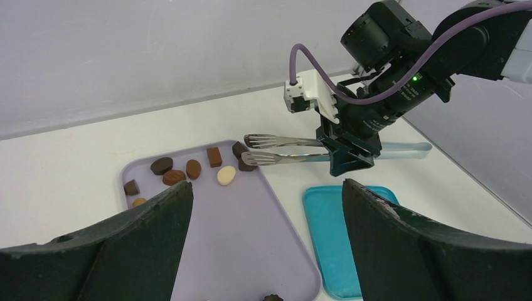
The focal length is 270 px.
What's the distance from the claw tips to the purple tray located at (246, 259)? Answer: 271mm
